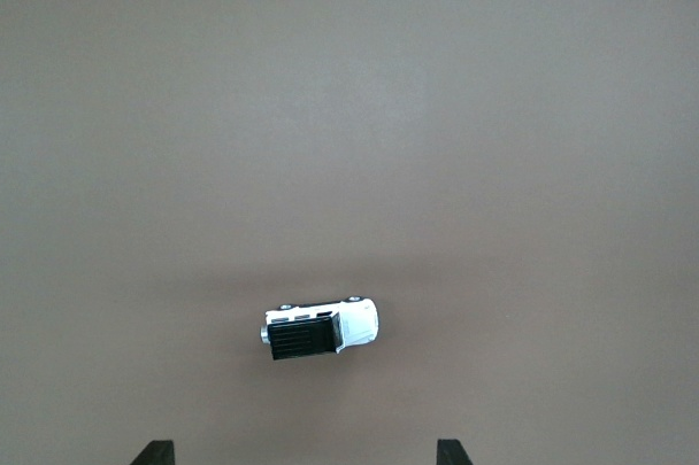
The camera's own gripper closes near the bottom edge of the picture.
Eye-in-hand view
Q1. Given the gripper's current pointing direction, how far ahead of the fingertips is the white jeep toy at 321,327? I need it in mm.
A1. 319 millimetres.

